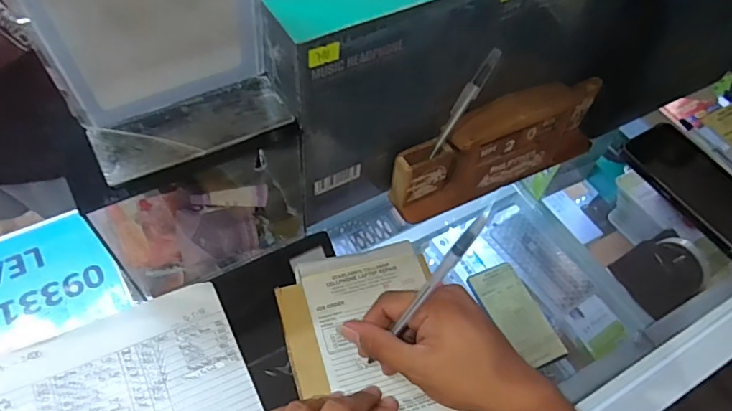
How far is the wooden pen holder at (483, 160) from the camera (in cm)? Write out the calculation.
Opposite edges: (390, 180), (598, 92)
Actual size ≈ 21.9 cm
Apparent size = √((598 − 390)² + (180 − 92)²) = 226 px
Focal length ≈ 480 px
Depth = focal length × actual size / apparent size = 480 × 21.9 / 226 = 46.5 cm
